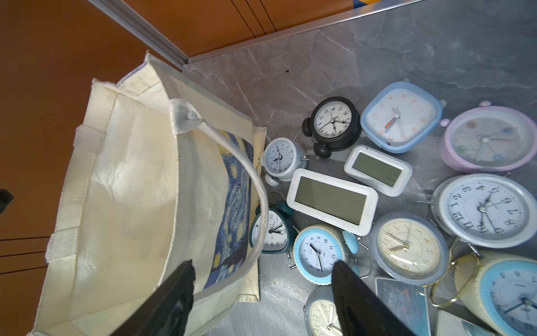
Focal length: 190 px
<question>Ranked by vertical place in the image, with rank 1 nearest the top edge, which of the white rectangular digital clock @ (340, 202) or the black clock @ (332, 124) has the lower-numbered rank?
[1] the white rectangular digital clock
[2] the black clock</question>
<answer>[2] the black clock</answer>
<question>With the picture turned half a revolution, where would the gripper lie relative to the white rectangular digital clock @ (340, 202), right or left?
[1] right
[2] left</question>
<answer>[1] right</answer>
